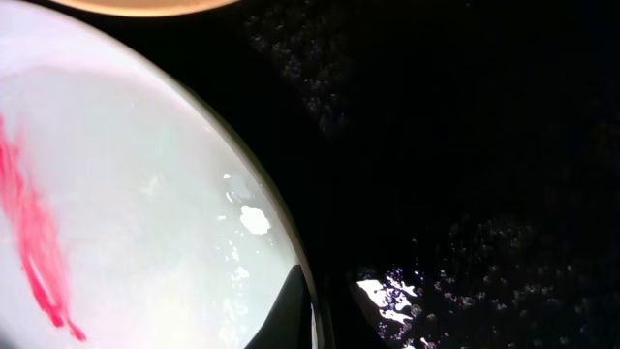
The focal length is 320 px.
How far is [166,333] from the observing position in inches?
4.81

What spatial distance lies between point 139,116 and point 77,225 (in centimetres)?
5.7

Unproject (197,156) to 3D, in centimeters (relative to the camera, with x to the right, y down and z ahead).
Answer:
(-3.5, -0.5, 9.9)

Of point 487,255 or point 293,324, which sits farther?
point 487,255

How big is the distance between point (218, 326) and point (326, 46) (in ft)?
0.337

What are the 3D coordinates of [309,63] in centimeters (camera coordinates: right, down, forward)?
(0.1, -2.9, 8.3)

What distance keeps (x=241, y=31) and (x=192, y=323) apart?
103mm

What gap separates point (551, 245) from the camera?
0.081 metres

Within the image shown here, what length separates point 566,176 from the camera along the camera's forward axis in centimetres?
7.6

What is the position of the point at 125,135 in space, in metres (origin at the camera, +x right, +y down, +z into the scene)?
(-0.061, -0.013, 0.105)

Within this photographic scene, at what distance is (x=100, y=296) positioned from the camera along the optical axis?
0.418 ft

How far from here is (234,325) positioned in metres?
0.113

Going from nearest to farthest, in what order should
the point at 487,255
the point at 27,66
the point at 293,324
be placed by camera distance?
the point at 293,324 → the point at 487,255 → the point at 27,66

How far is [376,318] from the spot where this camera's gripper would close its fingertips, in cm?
2.6

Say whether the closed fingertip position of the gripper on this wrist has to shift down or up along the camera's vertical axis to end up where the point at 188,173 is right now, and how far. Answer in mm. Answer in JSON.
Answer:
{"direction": "up", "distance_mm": 35}

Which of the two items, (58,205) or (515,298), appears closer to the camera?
(515,298)

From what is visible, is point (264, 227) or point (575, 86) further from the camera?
point (264, 227)

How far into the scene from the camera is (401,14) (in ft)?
0.246

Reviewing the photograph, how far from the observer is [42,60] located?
0.348 ft

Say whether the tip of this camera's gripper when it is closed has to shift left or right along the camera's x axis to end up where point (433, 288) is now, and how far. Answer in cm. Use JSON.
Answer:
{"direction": "right", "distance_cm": 3.8}

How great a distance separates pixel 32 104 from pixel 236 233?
89 millimetres

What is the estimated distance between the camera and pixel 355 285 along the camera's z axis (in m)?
0.100

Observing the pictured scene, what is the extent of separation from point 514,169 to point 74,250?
15.7 cm

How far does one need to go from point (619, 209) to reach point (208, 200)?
0.111 meters

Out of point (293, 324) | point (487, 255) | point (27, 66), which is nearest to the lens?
point (293, 324)

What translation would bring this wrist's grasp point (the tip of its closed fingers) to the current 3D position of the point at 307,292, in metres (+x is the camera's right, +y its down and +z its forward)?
(0.000, -0.005, -0.015)

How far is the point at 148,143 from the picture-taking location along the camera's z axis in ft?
0.338
